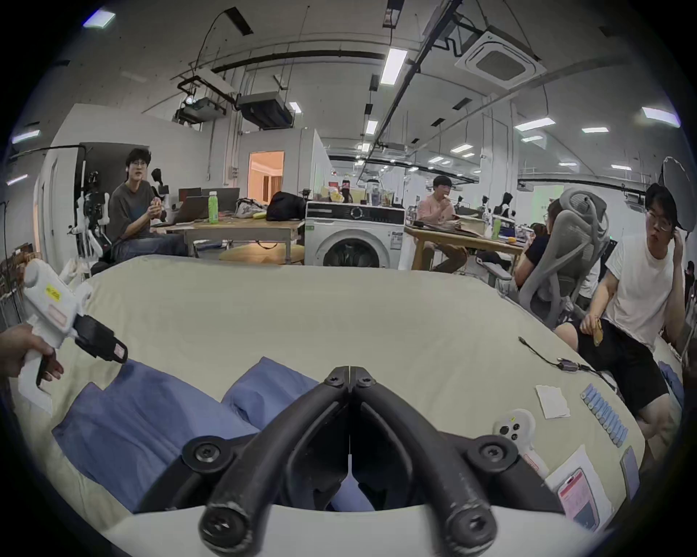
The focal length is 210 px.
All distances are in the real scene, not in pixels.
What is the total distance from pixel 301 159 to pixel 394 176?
3619 mm

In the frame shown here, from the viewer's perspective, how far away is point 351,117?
6.057m

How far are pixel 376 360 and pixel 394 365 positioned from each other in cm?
3.5

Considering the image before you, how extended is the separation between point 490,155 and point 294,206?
256.92 inches

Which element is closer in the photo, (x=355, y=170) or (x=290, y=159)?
(x=290, y=159)

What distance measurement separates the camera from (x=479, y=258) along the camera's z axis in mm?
3525

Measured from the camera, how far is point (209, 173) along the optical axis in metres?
4.463

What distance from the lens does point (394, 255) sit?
1.241 metres

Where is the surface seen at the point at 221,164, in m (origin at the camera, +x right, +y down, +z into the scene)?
(-3.534, -3.197, 4.464)

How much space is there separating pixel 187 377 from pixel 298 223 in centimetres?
90.8

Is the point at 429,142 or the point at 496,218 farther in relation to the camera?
the point at 429,142

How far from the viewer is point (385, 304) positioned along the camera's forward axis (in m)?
0.601

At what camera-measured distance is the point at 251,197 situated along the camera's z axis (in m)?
5.581

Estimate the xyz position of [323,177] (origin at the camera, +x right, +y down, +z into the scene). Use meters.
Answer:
(-0.906, -3.627, 6.821)

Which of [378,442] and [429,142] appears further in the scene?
[429,142]

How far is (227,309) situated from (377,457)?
0.534 m

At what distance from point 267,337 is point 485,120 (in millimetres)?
7712

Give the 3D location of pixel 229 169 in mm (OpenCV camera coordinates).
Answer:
(-3402, -3138, 4758)

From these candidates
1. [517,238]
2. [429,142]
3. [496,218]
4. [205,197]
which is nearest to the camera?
[205,197]

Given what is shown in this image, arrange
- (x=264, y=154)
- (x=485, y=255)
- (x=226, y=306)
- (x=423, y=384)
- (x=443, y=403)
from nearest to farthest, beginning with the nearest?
(x=443, y=403) → (x=423, y=384) → (x=226, y=306) → (x=485, y=255) → (x=264, y=154)

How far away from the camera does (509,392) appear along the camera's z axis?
0.269 m

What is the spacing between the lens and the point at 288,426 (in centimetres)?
6.1

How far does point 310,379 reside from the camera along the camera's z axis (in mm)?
296
